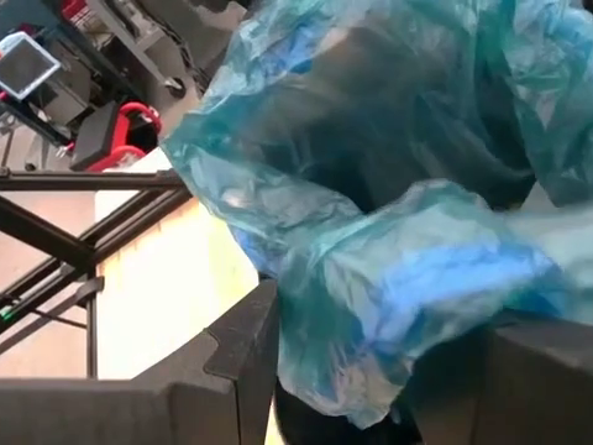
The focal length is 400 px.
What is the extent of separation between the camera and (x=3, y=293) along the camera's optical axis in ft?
2.343

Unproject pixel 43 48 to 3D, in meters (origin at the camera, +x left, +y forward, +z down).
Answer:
(1.282, 1.983, -0.880)

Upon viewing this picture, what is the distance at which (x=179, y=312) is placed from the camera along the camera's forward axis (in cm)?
52.5

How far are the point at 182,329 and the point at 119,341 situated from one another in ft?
0.370

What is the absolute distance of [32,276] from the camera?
0.699 meters

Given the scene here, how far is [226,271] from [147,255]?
168 millimetres

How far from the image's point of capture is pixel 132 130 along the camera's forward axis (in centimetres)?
211.0

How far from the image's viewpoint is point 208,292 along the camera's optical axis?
0.519 m

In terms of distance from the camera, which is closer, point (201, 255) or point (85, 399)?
point (85, 399)

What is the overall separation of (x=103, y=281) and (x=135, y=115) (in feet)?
5.625

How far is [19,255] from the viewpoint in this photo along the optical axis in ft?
7.967

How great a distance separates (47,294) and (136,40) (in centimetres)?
187.0

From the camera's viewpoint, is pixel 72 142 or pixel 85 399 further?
pixel 72 142

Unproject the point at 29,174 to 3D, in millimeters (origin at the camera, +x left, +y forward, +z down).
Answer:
(361, 526, -64)

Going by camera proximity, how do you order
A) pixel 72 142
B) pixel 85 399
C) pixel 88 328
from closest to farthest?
pixel 85 399 → pixel 88 328 → pixel 72 142

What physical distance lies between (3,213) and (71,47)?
199.7cm

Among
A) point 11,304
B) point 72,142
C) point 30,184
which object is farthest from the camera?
point 72,142

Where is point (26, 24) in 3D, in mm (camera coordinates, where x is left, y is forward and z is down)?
(1322, 1911, -970)

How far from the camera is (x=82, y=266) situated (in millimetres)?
653

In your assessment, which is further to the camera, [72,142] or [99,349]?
[72,142]

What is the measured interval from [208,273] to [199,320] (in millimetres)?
65

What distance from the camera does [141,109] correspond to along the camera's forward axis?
2096mm

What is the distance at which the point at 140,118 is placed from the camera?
212.1cm
